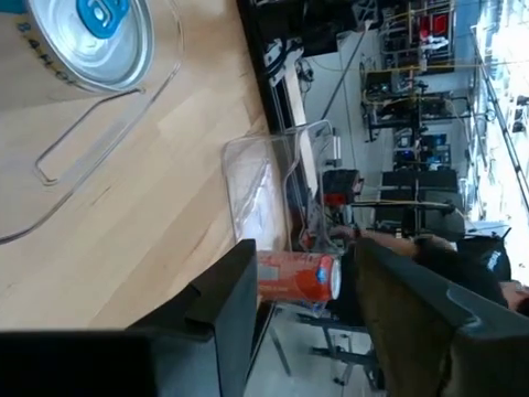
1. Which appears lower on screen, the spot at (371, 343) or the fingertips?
the spot at (371, 343)
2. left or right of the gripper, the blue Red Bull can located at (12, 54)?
left
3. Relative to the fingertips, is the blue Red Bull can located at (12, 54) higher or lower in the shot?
higher
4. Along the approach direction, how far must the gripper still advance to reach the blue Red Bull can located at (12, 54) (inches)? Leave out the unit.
1.2
